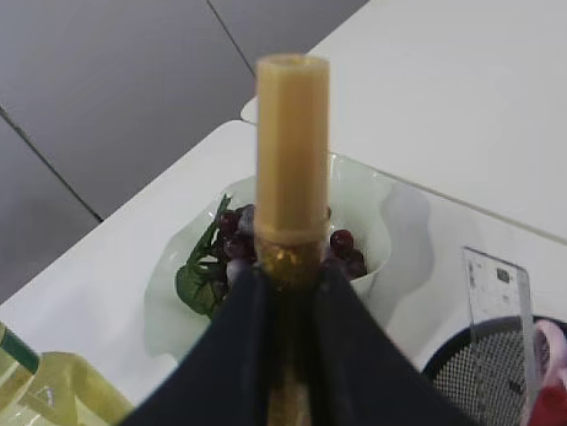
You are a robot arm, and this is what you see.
larger camera distance the point at (468, 91) or the point at (517, 333): the point at (468, 91)
depth margin the point at (282, 44) over the point at (68, 312): 58.9 centimetres
the point at (34, 52) behind the point at (253, 122) (depth): 23.5 centimetres
the point at (415, 302) camera range: 43.3 centimetres
